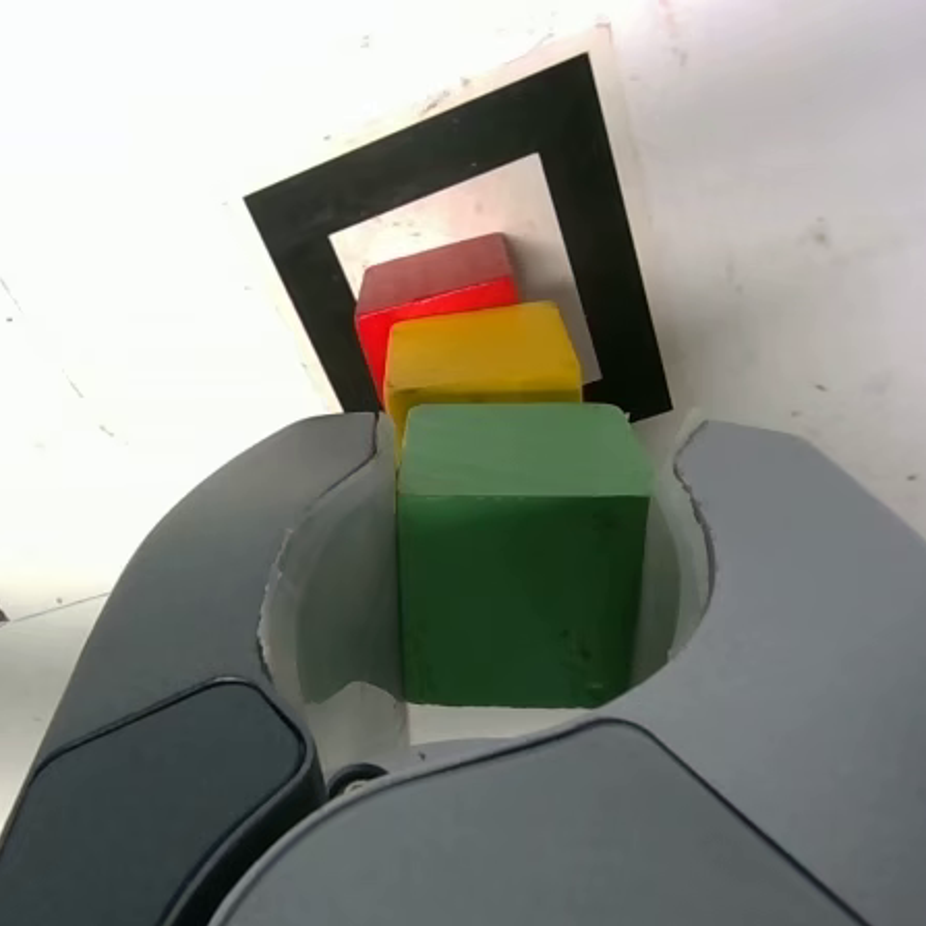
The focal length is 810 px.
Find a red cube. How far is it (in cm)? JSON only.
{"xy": [456, 278], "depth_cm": 20.5}
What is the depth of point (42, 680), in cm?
33.3
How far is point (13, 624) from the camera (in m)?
0.317
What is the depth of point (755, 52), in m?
0.199
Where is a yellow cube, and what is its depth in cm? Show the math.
Pixel: (502, 353)
Edges: (387, 381), (570, 345)
Apparent span = √((570 − 387)² + (381 − 345)²) = 187 px
Actual span ≈ 4.0 cm
Distance = focal length × actual span ÷ apparent span = 810 × 4.0 ÷ 187 = 17.3 cm
